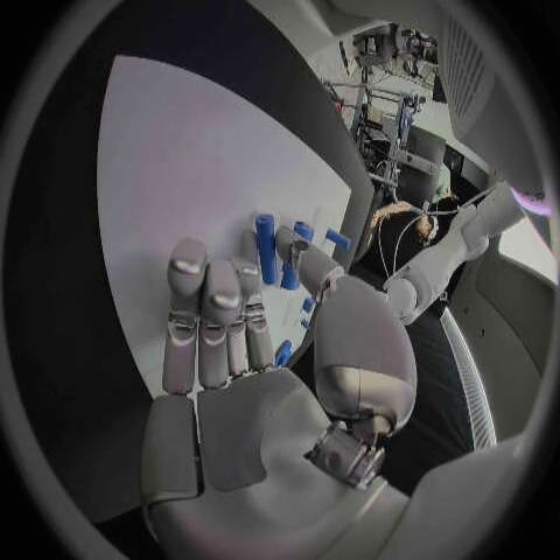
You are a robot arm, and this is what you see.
The camera sees the point at [291, 302] at a depth of 10.6 inches.
From the camera's viewpoint, the closer of the point at [207, 187] and the point at [364, 144] is the point at [207, 187].
Between the point at [400, 149] and the point at [226, 183], the more distant from the lens is the point at [400, 149].
The distance between the lens and the point at [281, 107] is 4.1 inches.
The camera sees the point at [322, 133] at a depth of 6.2 inches.
Straight-line distance, the point at [281, 107] to the point at [322, 133]: 3.1 inches.
